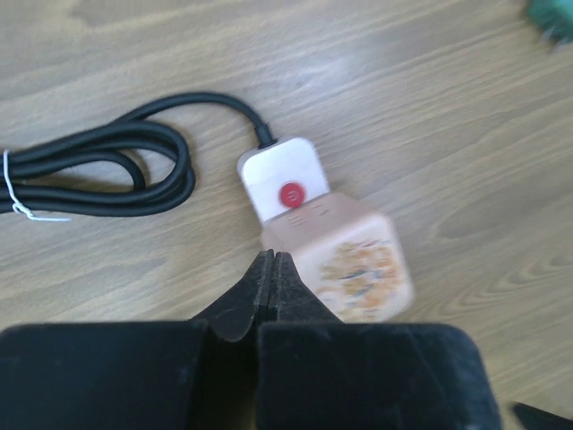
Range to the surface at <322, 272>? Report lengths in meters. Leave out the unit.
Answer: 0.158
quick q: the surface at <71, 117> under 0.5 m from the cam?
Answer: Yes
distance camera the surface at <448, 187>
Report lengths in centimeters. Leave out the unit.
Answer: 26.3
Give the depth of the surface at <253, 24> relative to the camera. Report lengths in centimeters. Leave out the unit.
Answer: 20.9
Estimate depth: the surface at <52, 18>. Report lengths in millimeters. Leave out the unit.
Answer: 190
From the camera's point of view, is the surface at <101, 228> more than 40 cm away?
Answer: No
